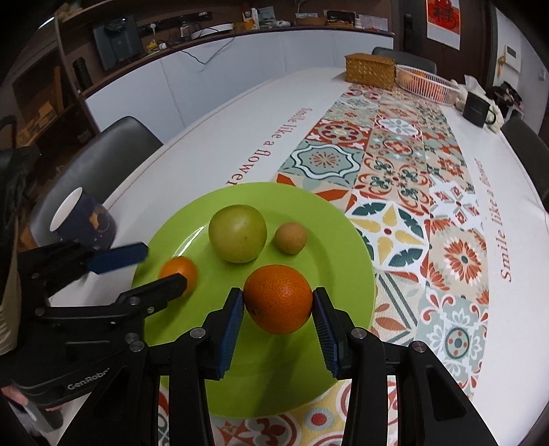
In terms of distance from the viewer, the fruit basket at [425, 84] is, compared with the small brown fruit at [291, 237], farther.
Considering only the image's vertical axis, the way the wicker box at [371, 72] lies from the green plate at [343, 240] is up.
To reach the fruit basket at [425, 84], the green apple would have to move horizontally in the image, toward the right.
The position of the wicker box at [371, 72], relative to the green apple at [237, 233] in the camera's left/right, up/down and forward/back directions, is 31.9 cm to the right, 50.4 cm up and 29.8 cm forward.
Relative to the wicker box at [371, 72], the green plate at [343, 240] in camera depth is closer.
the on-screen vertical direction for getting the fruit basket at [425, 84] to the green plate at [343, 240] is down
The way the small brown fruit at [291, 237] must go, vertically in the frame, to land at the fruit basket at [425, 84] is up.
